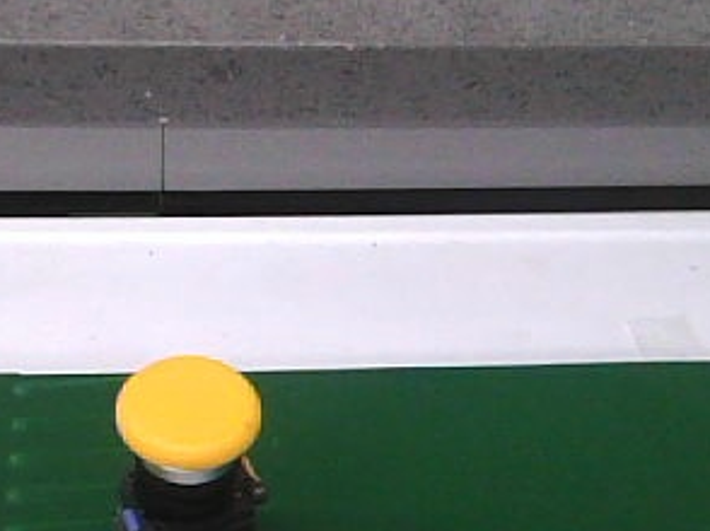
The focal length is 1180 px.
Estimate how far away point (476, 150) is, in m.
0.564
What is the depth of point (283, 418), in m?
0.406
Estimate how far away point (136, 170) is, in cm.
56.4
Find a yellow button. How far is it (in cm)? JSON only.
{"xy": [187, 411], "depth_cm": 31.6}
